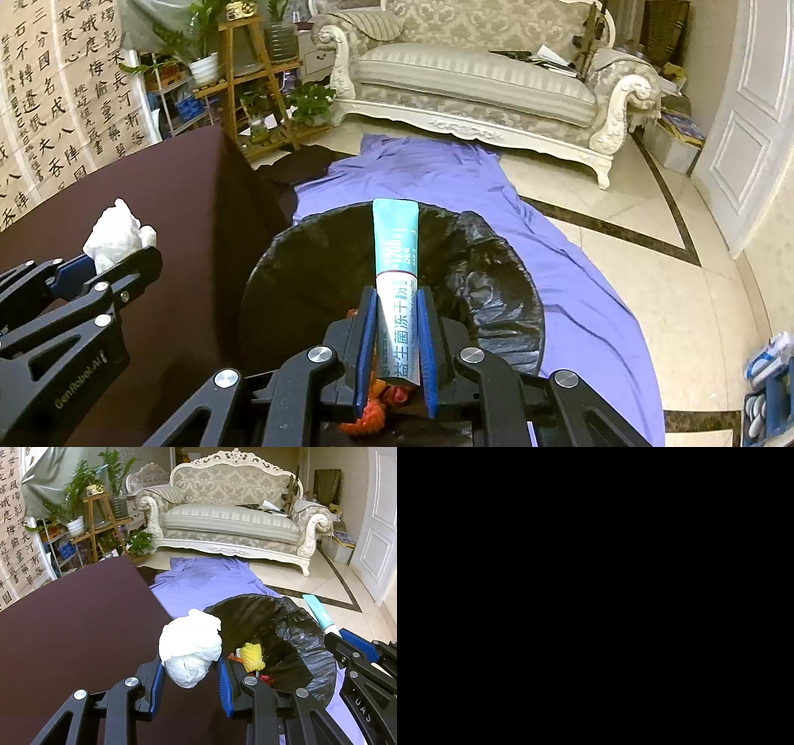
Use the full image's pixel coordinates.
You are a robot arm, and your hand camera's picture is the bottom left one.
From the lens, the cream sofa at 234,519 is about 51.1 in away.
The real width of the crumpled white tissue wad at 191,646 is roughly 1.4 in.
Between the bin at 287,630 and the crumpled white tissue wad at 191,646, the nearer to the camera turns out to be the crumpled white tissue wad.
